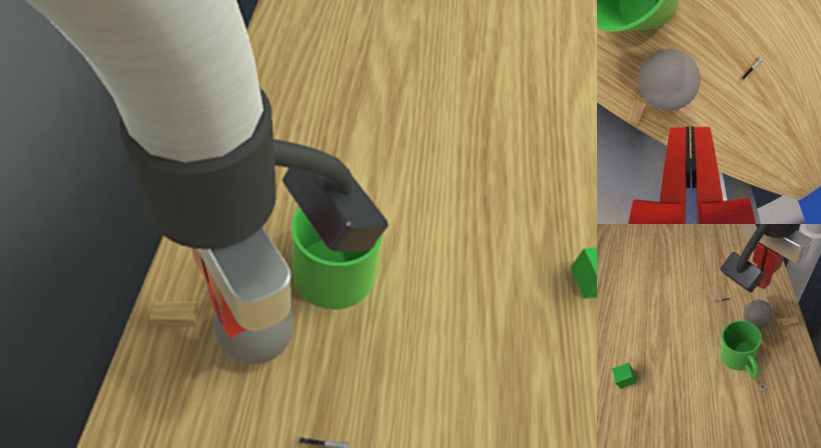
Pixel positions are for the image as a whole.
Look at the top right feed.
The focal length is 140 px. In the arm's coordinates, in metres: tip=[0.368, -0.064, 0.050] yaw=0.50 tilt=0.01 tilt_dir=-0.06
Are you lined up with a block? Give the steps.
Block: at (637, 109)
Where the gripper would land: (689, 102)
Offset right in the image ≈ -0.074 m
Offset up in the image ≈ -0.028 m
Image right, in the arm's axes = (cos(yaw), sin(yaw)) = (cos(0.50), sin(0.50)) = (0.878, 0.479)
Image up, in the arm's axes = (-sin(yaw), cos(yaw)) = (-0.479, 0.878)
Move = offset right × image right + offset up × image up = -0.074 × (0.878, 0.479) + (-0.028) × (-0.479, 0.878) = (-0.052, -0.060) m
New position = tip + move = (0.368, -0.064) + (-0.052, -0.060) = (0.316, -0.124) m
Length of the move = √((-0.052)² + (-0.060)²) = 0.079 m
Lined up (within 0.02 m)? 0.079 ≥ 0.02, so no
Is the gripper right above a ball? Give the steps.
Ball: at (669, 79)
Where the gripper would land: (689, 102)
Offset right in the image ≈ -0.016 m
Offset up in the image ≈ 0.031 m
Image right, in the arm's axes = (cos(yaw), sin(yaw)) = (cos(0.50), sin(0.50)) = (0.878, 0.479)
Image up, in the arm's axes = (-sin(yaw), cos(yaw)) = (-0.479, 0.878)
Move = offset right × image right + offset up × image up = -0.016 × (0.878, 0.479) + 0.031 × (-0.479, 0.878) = (-0.029, 0.020) m
New position = tip + move = (0.368, -0.064) + (-0.029, 0.020) = (0.339, -0.044) m
Length of the move = √((-0.029)² + 0.020²) = 0.035 m
Lined up (within 0.02 m)? 0.035 ≥ 0.02, so no
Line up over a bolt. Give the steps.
Bolt: at (753, 67)
Where the gripper would land: (689, 102)
Offset right in the image ≈ 0.084 m
Offset up in the image ≈ 0.028 m
Image right, in the arm's axes = (cos(yaw), sin(yaw)) = (cos(0.50), sin(0.50)) = (0.878, 0.479)
Image up, in the arm's axes = (-sin(yaw), cos(yaw)) = (-0.479, 0.878)
Move = offset right × image right + offset up × image up = 0.084 × (0.878, 0.479) + 0.028 × (-0.479, 0.878) = (0.060, 0.065) m
New position = tip + move = (0.368, -0.064) + (0.060, 0.065) = (0.428, 0.001) m
Length of the move = √(0.060² + 0.065²) = 0.088 m
Lined up before moving (within 0.02 m)? 0.088 ≥ 0.02, so no
